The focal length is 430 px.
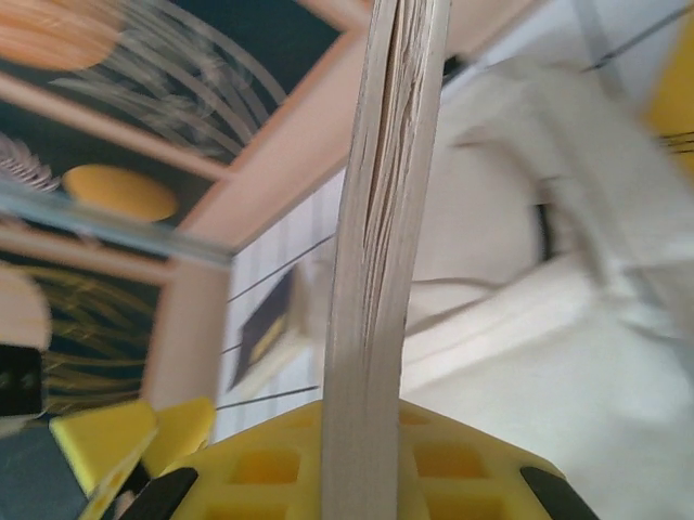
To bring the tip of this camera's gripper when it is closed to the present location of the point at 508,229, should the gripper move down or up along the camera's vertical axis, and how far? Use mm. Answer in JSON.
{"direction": "up", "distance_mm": 60}

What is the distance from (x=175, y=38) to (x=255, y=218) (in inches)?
14.96

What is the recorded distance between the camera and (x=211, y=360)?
32.71 inches

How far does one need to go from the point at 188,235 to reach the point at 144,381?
0.296 meters

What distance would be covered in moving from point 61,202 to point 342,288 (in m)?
0.875

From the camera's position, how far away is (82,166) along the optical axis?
0.679 meters

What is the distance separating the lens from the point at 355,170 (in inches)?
2.44

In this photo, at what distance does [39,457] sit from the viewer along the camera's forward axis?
6.89 inches

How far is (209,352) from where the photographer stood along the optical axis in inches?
33.56

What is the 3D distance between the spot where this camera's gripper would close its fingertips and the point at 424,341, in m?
0.249

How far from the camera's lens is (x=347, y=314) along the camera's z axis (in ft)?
0.191

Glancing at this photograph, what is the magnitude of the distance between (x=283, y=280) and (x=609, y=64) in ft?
1.545

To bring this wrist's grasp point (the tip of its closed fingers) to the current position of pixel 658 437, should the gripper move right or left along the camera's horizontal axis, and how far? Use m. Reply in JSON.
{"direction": "right", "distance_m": 0.165}

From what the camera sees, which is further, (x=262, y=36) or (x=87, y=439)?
(x=262, y=36)

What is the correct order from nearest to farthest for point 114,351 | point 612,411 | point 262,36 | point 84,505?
1. point 84,505
2. point 612,411
3. point 262,36
4. point 114,351

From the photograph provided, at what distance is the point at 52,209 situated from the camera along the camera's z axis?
0.754m

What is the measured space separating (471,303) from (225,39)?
392mm

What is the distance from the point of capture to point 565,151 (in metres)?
0.294

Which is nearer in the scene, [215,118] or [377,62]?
[377,62]

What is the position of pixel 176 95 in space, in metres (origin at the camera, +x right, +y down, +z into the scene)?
(-0.219, -0.217, 0.547)

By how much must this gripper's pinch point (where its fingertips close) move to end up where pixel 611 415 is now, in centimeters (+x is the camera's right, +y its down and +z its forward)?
(15.2, 5.3, 15.3)

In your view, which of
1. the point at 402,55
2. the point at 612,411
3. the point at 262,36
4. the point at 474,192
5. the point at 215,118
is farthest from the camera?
the point at 215,118

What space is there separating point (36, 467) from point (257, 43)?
1.476ft

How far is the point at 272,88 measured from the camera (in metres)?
0.534

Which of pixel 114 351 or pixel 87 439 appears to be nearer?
pixel 87 439

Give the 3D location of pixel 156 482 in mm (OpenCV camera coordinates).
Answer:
(-27, 31, 60)

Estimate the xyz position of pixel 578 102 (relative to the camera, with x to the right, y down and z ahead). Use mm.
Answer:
(159, -111, 291)
